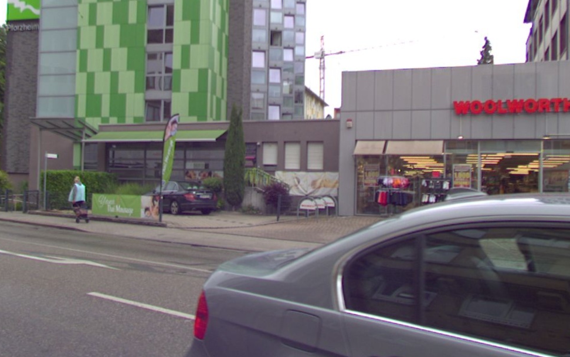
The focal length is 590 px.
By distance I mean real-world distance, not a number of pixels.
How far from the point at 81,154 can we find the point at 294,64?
20425mm

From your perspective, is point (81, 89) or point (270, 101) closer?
point (81, 89)

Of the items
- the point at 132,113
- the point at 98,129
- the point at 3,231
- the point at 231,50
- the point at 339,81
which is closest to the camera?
the point at 3,231

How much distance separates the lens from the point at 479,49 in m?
68.8

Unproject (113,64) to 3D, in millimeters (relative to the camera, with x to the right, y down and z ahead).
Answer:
(-9845, -6333, 32582)

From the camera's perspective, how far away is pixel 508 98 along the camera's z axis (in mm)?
21833

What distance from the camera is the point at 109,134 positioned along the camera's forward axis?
2952cm

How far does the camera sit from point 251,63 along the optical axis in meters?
37.0

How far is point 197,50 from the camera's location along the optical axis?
31.7 metres

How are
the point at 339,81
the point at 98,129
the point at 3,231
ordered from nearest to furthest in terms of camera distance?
the point at 3,231 → the point at 339,81 → the point at 98,129

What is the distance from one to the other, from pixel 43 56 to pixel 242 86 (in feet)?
39.4

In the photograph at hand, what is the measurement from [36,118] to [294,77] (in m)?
21.3

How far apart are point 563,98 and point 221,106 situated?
1874cm

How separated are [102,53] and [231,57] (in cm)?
762

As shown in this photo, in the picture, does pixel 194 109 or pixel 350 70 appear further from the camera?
pixel 194 109

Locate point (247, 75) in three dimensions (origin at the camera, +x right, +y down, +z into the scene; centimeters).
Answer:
(-244, -623, 3626)

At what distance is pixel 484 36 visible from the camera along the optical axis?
6863 centimetres

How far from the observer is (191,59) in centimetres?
3172

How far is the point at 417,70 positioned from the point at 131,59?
16.9 metres

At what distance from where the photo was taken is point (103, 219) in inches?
872

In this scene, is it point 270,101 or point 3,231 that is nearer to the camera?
point 3,231

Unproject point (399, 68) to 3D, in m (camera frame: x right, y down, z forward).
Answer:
(4.38, -4.17, 23.12)

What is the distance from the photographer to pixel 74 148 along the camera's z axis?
32883 millimetres
